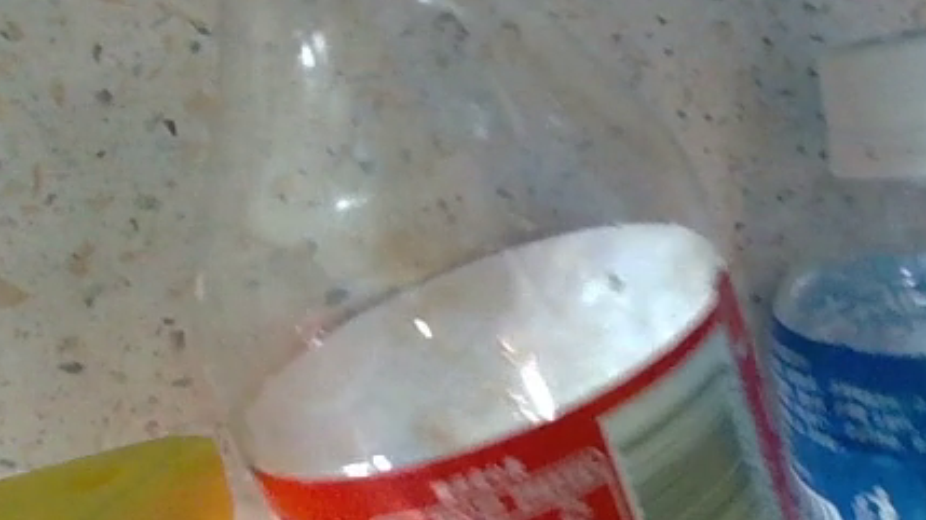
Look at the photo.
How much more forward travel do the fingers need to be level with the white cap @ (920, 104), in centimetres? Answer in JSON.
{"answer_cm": 4.6}

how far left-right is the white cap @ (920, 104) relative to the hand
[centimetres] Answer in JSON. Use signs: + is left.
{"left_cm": -4.7}

